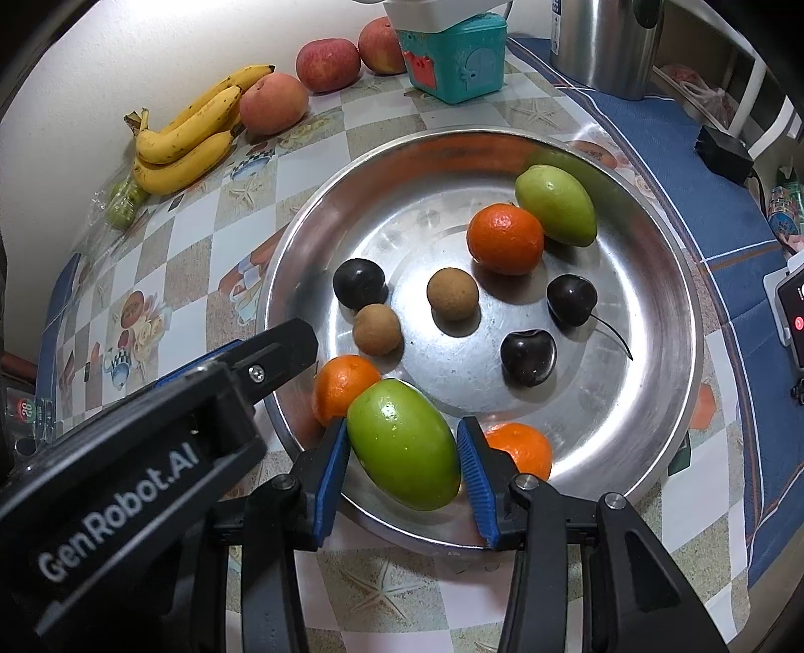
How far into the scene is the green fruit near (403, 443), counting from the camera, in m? It's 0.098 metres away.
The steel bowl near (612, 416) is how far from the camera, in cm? 12.7 centimetres from the camera.
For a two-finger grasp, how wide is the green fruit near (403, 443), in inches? Roughly 1.3 inches.
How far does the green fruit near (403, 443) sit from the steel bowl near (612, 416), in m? Estimated: 0.111 metres.
